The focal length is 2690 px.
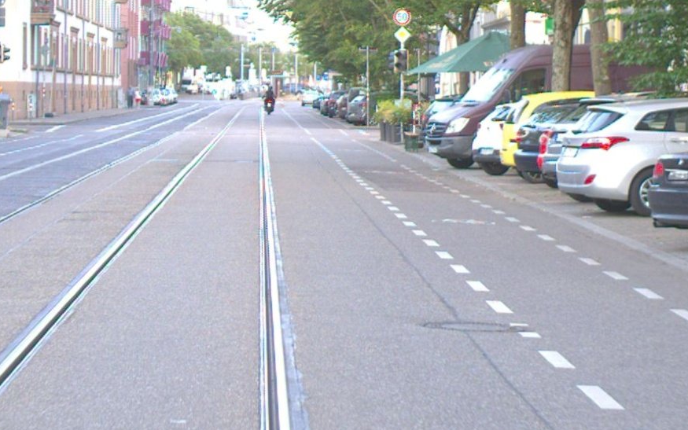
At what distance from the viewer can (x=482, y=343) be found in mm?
17181

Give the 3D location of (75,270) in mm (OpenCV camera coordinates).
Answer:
(-2275, 472, 22830)

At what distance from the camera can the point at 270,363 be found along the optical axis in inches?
602

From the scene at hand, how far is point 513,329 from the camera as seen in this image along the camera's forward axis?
18.6 m

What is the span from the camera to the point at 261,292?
2042 centimetres

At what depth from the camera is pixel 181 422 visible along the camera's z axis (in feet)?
41.2

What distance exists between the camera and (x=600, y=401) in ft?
46.8

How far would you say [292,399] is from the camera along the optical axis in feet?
45.3

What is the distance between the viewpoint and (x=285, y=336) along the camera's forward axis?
17.0 metres

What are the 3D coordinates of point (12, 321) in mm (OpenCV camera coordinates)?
(-2209, 707, 17930)

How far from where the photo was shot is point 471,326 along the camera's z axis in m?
18.7
